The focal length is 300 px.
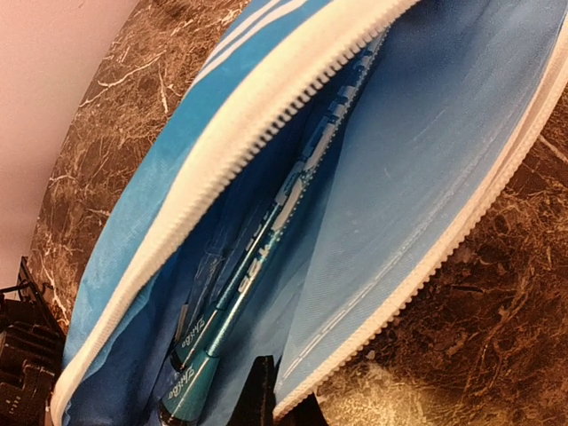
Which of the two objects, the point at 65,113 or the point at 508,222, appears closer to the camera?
the point at 508,222

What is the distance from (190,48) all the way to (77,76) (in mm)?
398

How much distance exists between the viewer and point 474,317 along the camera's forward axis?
13.2 centimetres

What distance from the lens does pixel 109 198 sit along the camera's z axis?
1.098ft

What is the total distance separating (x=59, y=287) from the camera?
0.366 metres

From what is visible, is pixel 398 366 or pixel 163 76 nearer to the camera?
pixel 398 366

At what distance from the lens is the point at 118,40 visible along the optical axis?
51.6 cm

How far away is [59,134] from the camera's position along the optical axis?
52.6cm

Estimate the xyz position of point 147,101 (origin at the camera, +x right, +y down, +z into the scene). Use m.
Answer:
(-0.164, -0.144, 0.349)

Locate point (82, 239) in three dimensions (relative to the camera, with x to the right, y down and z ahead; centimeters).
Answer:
(-26.2, 3.4, 35.4)

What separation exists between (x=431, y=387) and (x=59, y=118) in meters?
0.738

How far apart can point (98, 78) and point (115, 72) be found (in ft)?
0.296

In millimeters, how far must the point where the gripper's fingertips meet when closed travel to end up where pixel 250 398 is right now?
27

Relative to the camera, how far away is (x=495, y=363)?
11.9 cm

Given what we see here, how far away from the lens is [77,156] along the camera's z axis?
43.6cm

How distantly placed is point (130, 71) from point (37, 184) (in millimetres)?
328

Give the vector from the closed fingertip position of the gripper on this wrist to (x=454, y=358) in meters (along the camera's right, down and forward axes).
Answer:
(0.096, 0.026, 0.038)

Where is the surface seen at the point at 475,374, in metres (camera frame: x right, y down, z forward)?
(0.106, 0.086, 0.122)

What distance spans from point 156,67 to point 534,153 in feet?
1.408

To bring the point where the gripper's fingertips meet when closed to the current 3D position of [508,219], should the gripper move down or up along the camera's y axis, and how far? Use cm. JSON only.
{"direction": "up", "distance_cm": 4.9}

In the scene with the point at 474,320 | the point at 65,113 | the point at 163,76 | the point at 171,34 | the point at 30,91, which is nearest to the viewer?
the point at 474,320

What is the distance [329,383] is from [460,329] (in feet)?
0.268

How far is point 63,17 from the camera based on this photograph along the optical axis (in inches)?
18.11

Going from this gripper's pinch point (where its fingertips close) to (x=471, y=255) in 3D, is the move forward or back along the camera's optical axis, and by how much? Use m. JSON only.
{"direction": "forward", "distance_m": 0.048}

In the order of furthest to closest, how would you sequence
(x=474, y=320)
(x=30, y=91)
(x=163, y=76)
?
1. (x=30, y=91)
2. (x=163, y=76)
3. (x=474, y=320)

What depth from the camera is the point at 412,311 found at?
0.493ft

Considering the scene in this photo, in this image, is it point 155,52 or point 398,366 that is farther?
point 155,52
